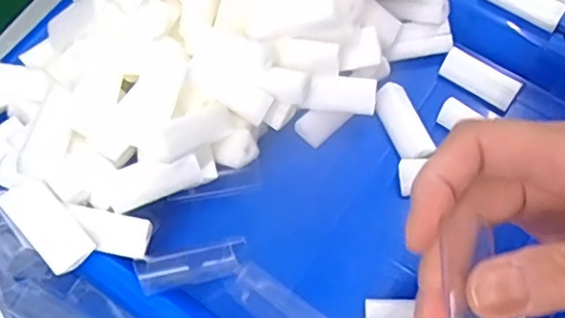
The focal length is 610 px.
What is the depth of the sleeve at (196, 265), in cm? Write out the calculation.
Edge pixels: (134, 269), (244, 243)
Physical size ~ 5.7 cm
Apparent size = sqrt((244 - 134)**2 + (269 - 243)**2) = 113 px
Depth = focal length * physical size / apparent size = 610 * 5.7 / 113 = 30.8 cm
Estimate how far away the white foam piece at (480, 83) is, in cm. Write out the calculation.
Edge pixels: (444, 58), (514, 98)
Physical size ~ 4.7 cm
Apparent size = sqrt((514 - 444)**2 + (98 - 58)**2) = 81 px
Depth = focal length * physical size / apparent size = 610 * 4.7 / 81 = 35.4 cm
